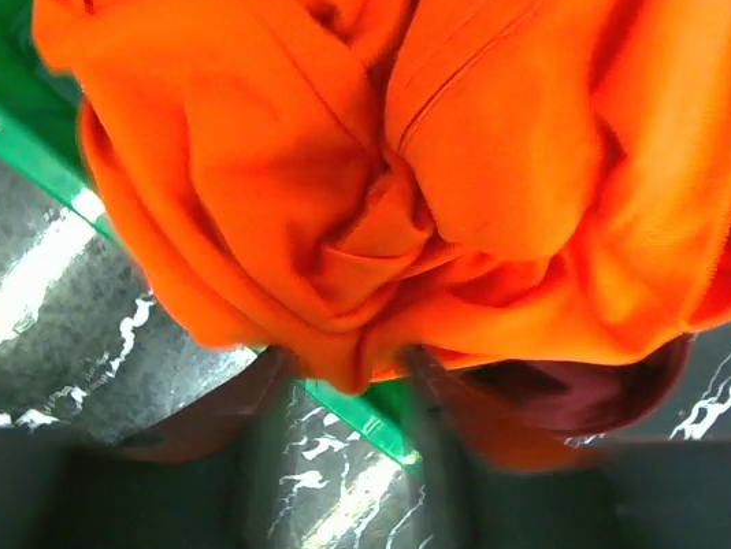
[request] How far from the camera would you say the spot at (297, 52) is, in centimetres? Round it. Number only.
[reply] 12
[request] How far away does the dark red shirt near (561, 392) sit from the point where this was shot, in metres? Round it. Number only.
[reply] 0.19
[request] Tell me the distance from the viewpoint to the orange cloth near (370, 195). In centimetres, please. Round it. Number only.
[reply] 13
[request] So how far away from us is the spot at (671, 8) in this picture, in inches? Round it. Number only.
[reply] 4
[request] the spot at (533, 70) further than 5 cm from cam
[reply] Yep.
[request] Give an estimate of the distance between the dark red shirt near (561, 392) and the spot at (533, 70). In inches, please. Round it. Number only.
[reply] 5
